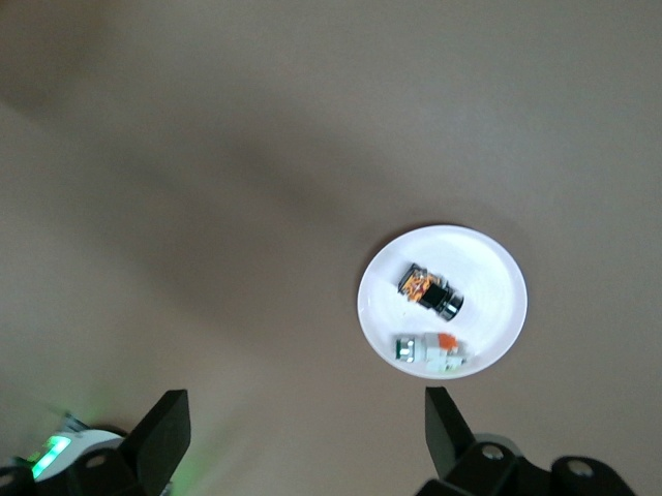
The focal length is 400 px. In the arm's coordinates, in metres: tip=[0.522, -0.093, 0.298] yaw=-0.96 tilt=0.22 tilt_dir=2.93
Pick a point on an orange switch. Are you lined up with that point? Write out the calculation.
Orange switch: at (431, 290)
Going straight down, the gripper lands at: (363, 232)
Gap right in the picture ≈ 0.076 m
Gap up in the picture ≈ -0.056 m
Picture right, in the arm's axes = (cos(yaw), sin(yaw)) = (cos(-0.96), sin(-0.96)) = (0.574, -0.819)
Picture up, in the arm's axes = (-sin(yaw), cos(yaw)) = (0.819, 0.574)
Move = gap right × picture right + gap up × picture up = 0.076 × (0.574, -0.819) + (-0.056) × (0.819, 0.574) = (-0.002, -0.094) m
Target = tip + move = (0.522, -0.093) + (-0.002, -0.094) = (0.520, -0.187) m
Length of the move = √((-0.002)² + (-0.094)²) = 0.094 m
Lined up (within 0.02 m)? 0.094 ≥ 0.02, so no
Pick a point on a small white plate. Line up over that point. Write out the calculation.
Small white plate: at (491, 272)
Going straight down, the gripper lands at: (363, 232)
Gap right in the picture ≈ 0.141 m
Gap up in the picture ≈ -0.040 m
Picture right, in the arm's axes = (cos(yaw), sin(yaw)) = (cos(-0.96), sin(-0.96)) = (0.574, -0.819)
Picture up, in the arm's axes = (-sin(yaw), cos(yaw)) = (0.819, 0.574)
Move = gap right × picture right + gap up × picture up = 0.141 × (0.574, -0.819) + (-0.040) × (0.819, 0.574) = (0.048, -0.138) m
Target = tip + move = (0.522, -0.093) + (0.048, -0.138) = (0.570, -0.231) m
Length of the move = √(0.048² + (-0.138)²) = 0.146 m
Lined up before moving (within 0.02 m)? 0.146 ≥ 0.02, so no
